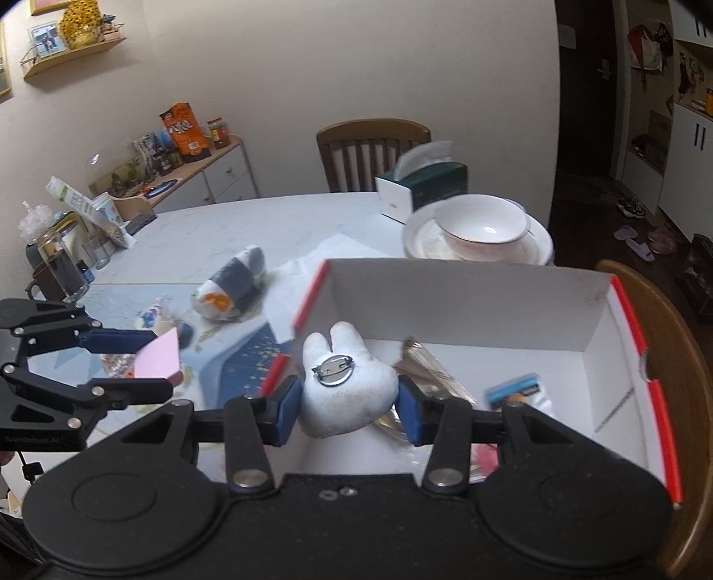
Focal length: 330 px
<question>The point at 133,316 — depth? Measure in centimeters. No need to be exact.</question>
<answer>49</answer>
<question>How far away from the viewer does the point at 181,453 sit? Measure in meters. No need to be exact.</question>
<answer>0.06</answer>
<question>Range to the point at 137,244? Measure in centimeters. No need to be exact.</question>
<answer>72</answer>
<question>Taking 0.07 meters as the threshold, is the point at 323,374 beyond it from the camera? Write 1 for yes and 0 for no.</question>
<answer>1</answer>
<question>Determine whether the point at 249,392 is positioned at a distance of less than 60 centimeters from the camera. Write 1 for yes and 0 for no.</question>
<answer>1</answer>
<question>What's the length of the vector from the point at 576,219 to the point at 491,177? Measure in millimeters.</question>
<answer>1146</answer>
